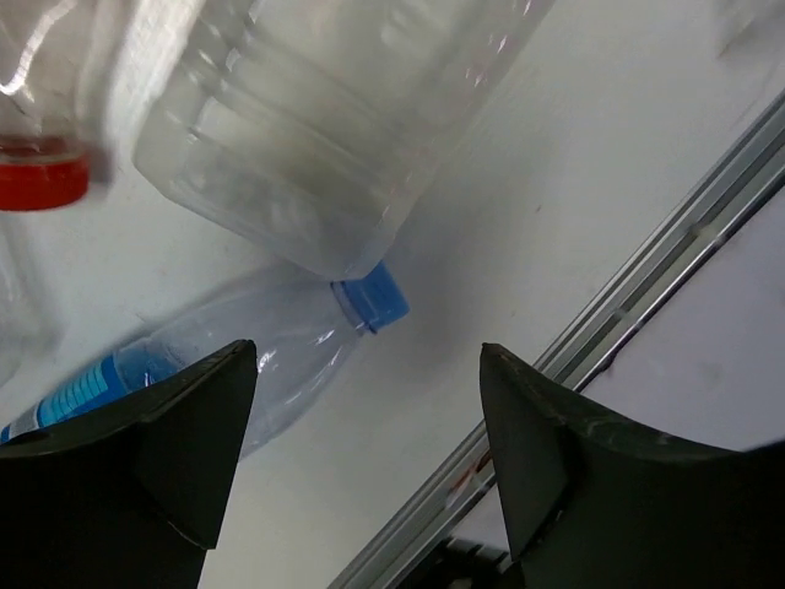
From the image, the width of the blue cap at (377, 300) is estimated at 2 cm.
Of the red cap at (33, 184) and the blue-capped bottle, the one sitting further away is the blue-capped bottle.
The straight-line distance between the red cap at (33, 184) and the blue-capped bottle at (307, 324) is 13 cm.
